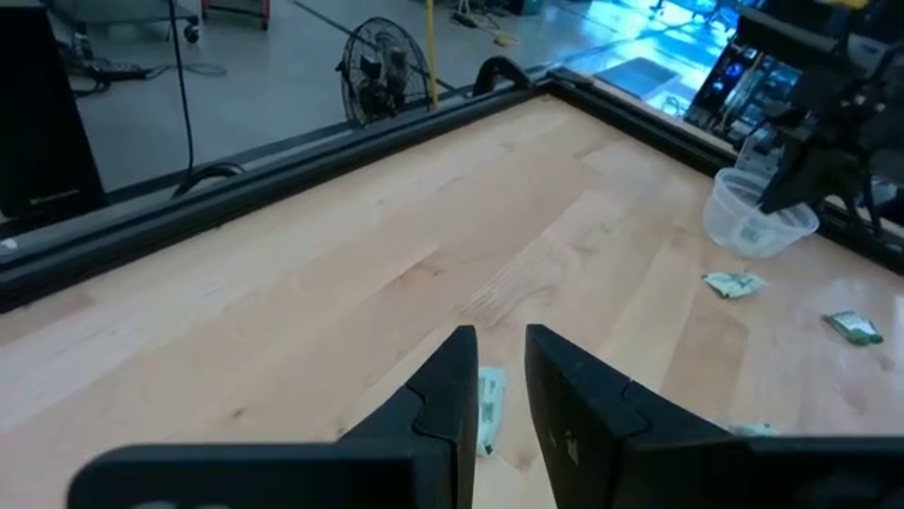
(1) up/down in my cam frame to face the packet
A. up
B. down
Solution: B
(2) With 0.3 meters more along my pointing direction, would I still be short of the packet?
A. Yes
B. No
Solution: B
